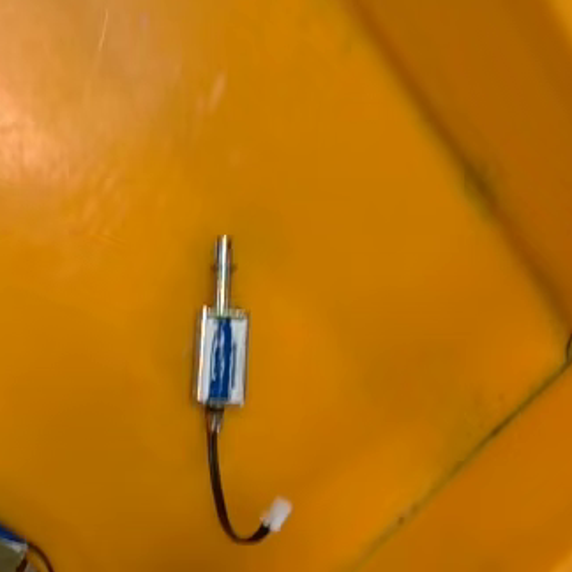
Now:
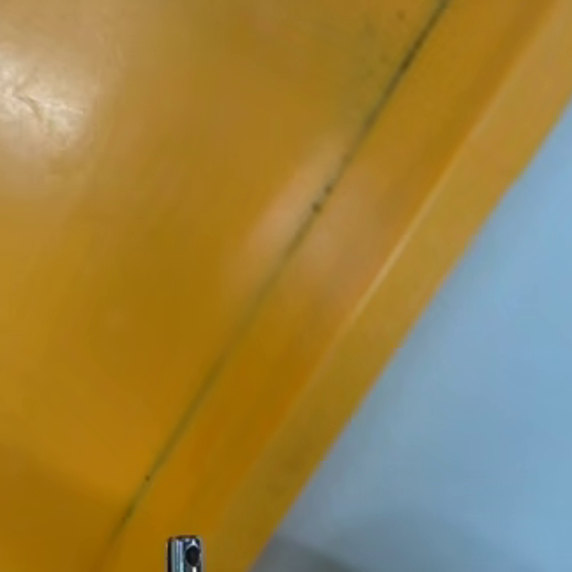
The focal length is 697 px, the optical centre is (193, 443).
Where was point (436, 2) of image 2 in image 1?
[527, 394]
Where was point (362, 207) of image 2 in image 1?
[456, 553]
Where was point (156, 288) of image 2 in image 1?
[259, 553]
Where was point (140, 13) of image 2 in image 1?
[316, 346]
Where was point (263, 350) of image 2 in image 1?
out of view
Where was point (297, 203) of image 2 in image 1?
[388, 513]
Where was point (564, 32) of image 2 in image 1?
out of view
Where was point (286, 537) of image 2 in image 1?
out of view
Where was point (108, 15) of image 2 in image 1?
[292, 341]
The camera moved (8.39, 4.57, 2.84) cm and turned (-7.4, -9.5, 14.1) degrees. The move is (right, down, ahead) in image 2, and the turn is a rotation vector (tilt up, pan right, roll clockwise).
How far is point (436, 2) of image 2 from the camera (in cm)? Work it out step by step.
Same point in image 1: (527, 394)
Lens distortion: too large to triangulate
Estimated depth ≈ 20.6 cm
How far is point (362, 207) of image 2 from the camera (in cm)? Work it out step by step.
Same point in image 1: (456, 553)
Lens distortion: small
Without the rotation = (456, 553) rotated by (7.4, 9.5, -14.1) degrees = (605, 381)
Disparity in x = 605 − 362 = 243 px
Pixels from centre = 605 − 193 = 412 px
Depth = (focal length × move right − pixels from centre × move ahead) / disparity = (697 × 8.39 − 412 × 2.84) / 243 = (5847.83 − 1170.08) / 243 = 4677.75 / 243 = 19.2 cm
